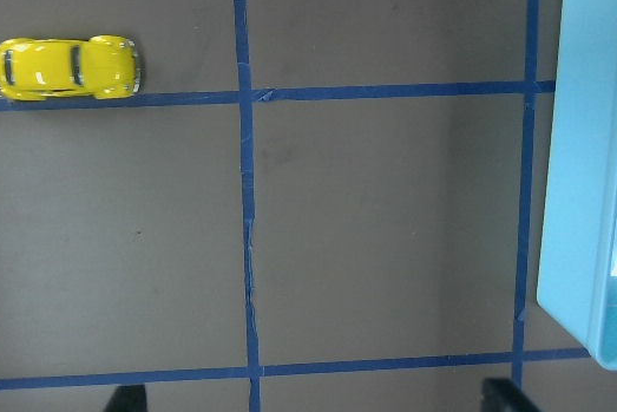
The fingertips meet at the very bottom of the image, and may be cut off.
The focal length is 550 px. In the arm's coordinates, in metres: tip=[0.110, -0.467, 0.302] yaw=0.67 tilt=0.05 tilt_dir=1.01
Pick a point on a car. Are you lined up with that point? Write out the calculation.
Car: pixel (30, 70)
Where the gripper would land: (268, 229)
Offset right in the image ≈ -0.177 m
Offset up in the image ≈ 0.131 m
Image right, in the arm's axes = (cos(yaw), sin(yaw)) = (cos(0.67), sin(0.67)) = (0.784, 0.621)
Image up, in the arm's axes = (-sin(yaw), cos(yaw)) = (-0.621, 0.784)
Move = offset right × image right + offset up × image up = -0.177 × (0.784, 0.621) + 0.131 × (-0.621, 0.784) = (-0.220, -0.007) m
New position = tip + move = (0.110, -0.467) + (-0.220, -0.007) = (-0.110, -0.474) m
Length of the move = √((-0.220)² + (-0.007)²) = 0.220 m
Lined up (within 0.02 m)? 0.220 ≥ 0.02, so no
